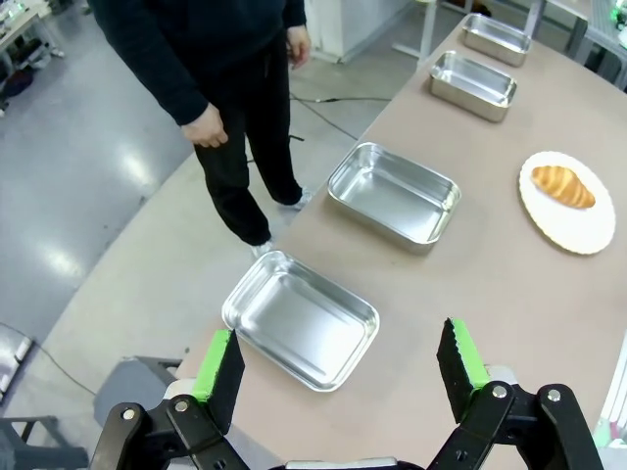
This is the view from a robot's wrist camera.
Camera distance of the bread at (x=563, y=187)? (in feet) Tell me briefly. The bread at (x=563, y=187) appears at a camera distance of 1.7 ft.
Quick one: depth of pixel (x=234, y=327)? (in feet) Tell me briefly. The camera is separated from pixel (x=234, y=327) by 1.5 ft.
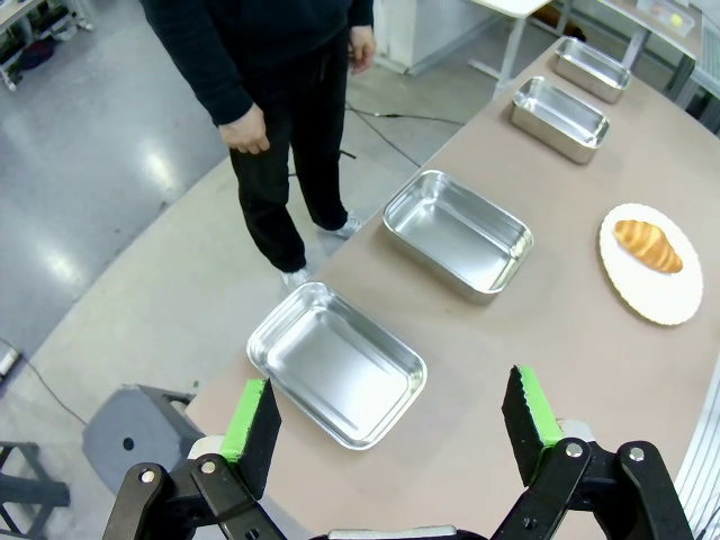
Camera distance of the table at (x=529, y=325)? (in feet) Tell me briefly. The table at (x=529, y=325) appears at a camera distance of 1.7 ft.
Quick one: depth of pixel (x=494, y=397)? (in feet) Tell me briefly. The camera is separated from pixel (x=494, y=397) by 1.6 ft.
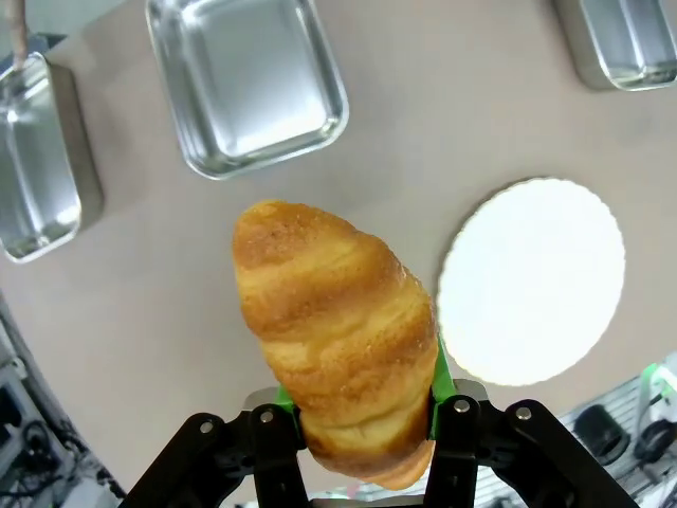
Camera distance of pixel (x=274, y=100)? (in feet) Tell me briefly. Pixel (x=274, y=100) appears at a camera distance of 1.0 ft.
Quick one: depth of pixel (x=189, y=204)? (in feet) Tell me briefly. The camera is separated from pixel (x=189, y=204) by 1.1 ft.
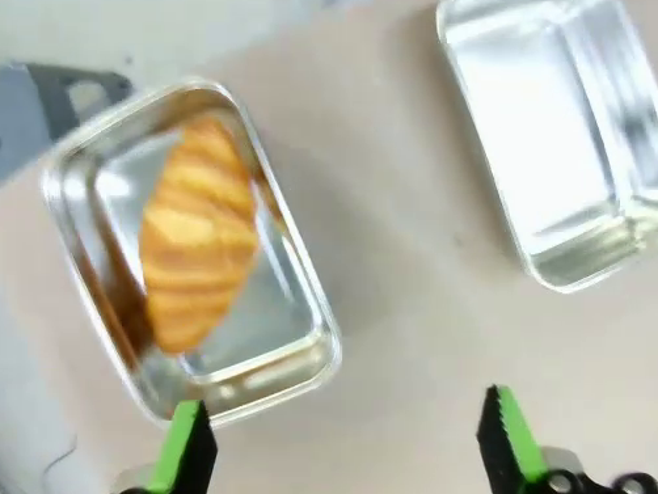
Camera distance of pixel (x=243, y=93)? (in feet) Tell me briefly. Pixel (x=243, y=93) appears at a camera distance of 0.9 ft.
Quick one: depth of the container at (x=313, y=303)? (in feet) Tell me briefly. The camera is separated from the container at (x=313, y=303) by 1.0 ft.
